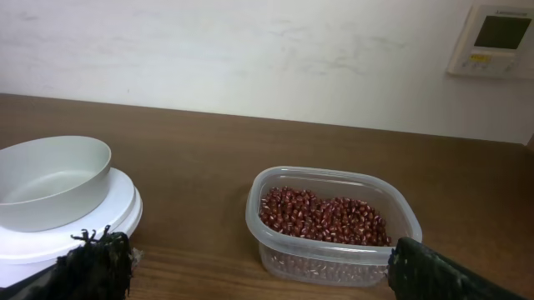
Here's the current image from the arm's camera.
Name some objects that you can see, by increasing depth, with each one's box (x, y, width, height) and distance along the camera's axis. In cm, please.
white kitchen scale: [0, 168, 143, 120], 23.7 cm
clear plastic container: [245, 167, 177, 120], 24.2 cm
white bowl: [0, 136, 111, 96], 30.6 cm
white wall thermostat: [448, 5, 86, 73], 50.2 cm

